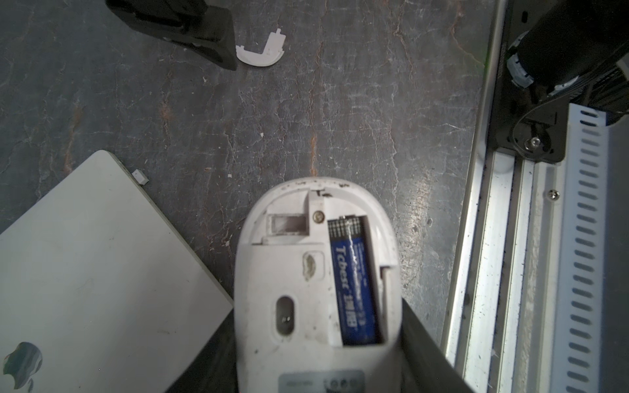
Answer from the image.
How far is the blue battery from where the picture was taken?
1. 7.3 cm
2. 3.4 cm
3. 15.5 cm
1
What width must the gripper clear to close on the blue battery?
1.1 cm
